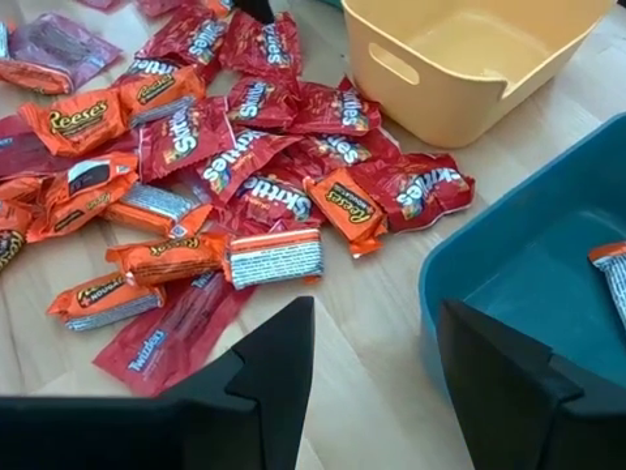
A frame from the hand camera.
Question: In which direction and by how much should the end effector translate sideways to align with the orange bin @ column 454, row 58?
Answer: right 95mm

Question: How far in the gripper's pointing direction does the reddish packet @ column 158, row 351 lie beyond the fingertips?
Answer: about 103mm

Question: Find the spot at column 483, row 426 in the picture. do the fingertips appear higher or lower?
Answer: higher

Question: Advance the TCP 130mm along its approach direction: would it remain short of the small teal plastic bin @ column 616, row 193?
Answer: yes

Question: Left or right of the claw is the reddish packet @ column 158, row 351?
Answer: left

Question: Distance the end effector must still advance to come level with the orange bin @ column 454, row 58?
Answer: about 326mm

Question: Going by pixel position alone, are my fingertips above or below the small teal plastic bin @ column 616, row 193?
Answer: below

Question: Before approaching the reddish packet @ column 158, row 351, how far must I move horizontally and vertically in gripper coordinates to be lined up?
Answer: left 112mm, down 87mm

